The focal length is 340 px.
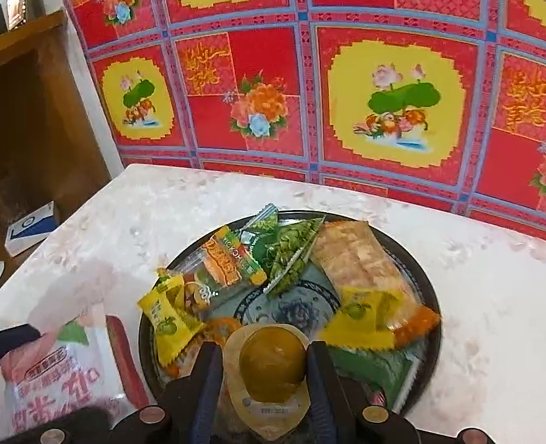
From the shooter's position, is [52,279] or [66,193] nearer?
[52,279]

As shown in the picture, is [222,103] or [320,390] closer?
[320,390]

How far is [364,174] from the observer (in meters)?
0.307

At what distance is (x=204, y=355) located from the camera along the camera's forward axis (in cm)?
10.4

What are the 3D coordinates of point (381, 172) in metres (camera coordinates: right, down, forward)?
(0.100, -0.047, 0.298)

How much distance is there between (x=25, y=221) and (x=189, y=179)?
430 mm

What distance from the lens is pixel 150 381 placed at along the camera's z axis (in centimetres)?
15.3

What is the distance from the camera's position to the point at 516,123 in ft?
0.679

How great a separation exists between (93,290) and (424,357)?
0.239 metres

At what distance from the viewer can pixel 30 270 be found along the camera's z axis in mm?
263

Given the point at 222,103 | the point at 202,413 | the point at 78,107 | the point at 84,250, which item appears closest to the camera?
the point at 202,413

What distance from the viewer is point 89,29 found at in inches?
12.65

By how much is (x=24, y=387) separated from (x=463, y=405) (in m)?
0.218

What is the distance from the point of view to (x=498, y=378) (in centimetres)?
14.5

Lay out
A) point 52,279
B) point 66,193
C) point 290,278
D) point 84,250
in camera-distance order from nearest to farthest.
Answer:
point 290,278
point 52,279
point 84,250
point 66,193

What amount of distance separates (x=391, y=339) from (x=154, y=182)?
0.300 meters

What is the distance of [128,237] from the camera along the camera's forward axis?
0.929 ft

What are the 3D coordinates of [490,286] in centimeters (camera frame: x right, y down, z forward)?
(15.3, 4.0, 19.7)

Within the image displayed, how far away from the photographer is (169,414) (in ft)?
0.234

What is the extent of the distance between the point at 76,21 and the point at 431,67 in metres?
0.405

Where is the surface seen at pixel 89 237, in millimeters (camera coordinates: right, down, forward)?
(-179, 10, 292)

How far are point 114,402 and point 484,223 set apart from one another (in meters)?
0.290

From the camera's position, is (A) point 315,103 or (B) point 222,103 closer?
(A) point 315,103
